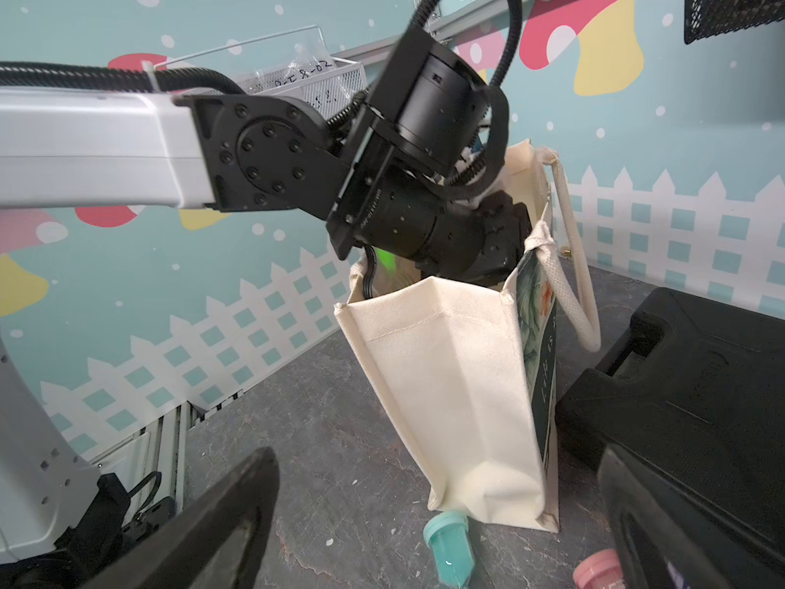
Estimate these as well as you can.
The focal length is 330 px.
Operator: Under 20 centimeters from my fingertips to the canvas bag near 453,346?
A: Yes B: No
Robot: A
